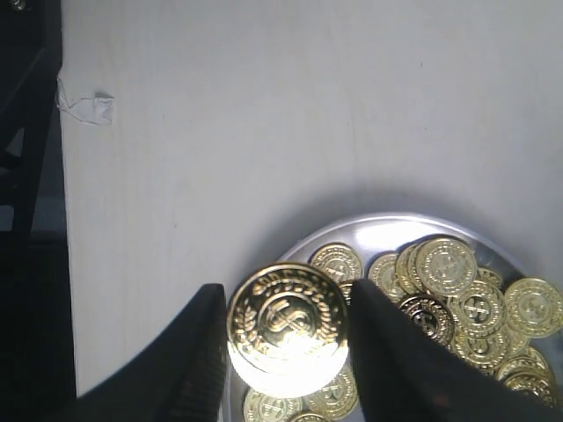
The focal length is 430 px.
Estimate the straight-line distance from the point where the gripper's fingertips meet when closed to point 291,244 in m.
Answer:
0.158

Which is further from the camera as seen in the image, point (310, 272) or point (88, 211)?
point (88, 211)

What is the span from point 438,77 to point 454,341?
0.176 m

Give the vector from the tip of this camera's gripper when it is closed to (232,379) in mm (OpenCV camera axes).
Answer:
(-29, 75, 134)

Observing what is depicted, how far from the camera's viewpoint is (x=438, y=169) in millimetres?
291

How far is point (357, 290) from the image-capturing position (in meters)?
0.109

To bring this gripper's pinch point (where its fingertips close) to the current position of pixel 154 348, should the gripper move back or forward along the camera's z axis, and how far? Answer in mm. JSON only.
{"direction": "back", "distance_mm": 35}

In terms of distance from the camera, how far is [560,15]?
1.044ft

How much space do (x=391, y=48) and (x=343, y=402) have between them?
236mm

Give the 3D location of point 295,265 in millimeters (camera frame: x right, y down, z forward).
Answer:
(4, 20, 118)

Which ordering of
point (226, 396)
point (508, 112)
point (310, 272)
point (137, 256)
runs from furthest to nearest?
point (508, 112), point (137, 256), point (226, 396), point (310, 272)

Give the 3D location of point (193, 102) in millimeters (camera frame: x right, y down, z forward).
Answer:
(-59, -63, 298)

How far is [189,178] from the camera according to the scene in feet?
0.941

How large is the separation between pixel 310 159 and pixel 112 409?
0.237 meters

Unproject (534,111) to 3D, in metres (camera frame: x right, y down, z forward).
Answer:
(0.175, -0.057, 0.301)

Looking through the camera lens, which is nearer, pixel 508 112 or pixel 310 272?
pixel 310 272

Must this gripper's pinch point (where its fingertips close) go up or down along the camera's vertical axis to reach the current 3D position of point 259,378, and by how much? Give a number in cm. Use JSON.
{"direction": "down", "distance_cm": 1.8}

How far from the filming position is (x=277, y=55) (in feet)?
1.008

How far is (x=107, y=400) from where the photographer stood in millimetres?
68

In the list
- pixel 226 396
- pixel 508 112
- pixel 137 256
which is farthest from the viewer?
pixel 508 112

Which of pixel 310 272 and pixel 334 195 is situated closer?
pixel 310 272

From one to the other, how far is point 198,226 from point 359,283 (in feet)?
0.594

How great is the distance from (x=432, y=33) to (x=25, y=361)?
0.343m

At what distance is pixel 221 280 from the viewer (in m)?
0.273

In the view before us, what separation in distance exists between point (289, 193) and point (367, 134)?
0.221ft

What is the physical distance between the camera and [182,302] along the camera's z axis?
0.270 metres

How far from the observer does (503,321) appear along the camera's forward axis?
10.07 inches
